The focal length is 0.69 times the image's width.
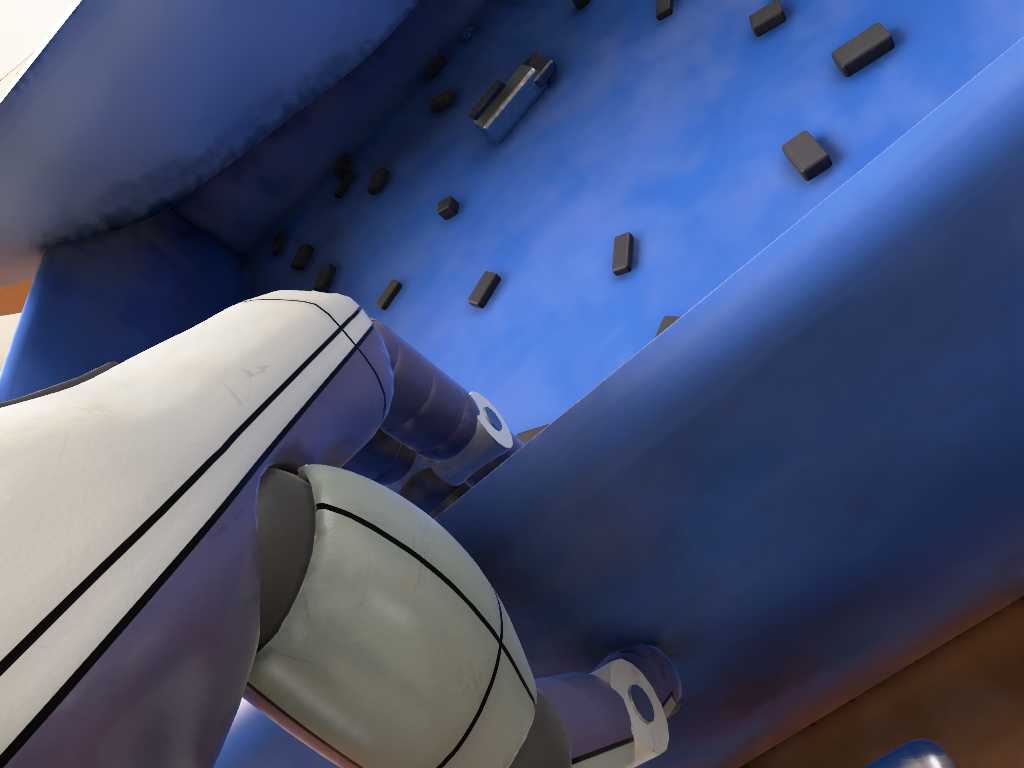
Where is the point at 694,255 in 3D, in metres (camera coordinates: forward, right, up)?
(0.326, 0.083, 0.058)

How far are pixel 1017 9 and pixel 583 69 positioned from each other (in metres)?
0.243

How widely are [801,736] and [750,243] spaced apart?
19.1cm

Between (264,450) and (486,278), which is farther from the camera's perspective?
(486,278)

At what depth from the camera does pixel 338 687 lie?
0.259 ft

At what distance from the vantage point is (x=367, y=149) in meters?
0.625

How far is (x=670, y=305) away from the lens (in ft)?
1.053

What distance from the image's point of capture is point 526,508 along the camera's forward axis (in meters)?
0.112

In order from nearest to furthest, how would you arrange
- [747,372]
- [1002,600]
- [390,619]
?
[390,619] → [747,372] → [1002,600]

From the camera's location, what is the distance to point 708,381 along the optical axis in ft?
0.339

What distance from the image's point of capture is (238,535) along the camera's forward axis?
71mm

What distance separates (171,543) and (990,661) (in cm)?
22.6

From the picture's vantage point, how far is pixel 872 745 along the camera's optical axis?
21.1 cm

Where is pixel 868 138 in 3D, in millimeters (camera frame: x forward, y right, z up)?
(296, 147, 101)

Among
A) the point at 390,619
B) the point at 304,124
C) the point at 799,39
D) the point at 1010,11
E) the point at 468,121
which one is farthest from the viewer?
the point at 304,124

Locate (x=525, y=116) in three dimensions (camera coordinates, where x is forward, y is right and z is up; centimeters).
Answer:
(48.0, 0.9, 17.9)

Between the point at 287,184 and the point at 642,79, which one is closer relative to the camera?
the point at 642,79

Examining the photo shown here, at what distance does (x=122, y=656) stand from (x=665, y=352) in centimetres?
7.7

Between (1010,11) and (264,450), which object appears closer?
(264,450)

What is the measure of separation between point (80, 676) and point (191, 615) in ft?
0.033

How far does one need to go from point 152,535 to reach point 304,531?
0.020 metres

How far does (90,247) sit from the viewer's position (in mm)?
511

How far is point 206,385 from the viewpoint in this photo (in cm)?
8.3
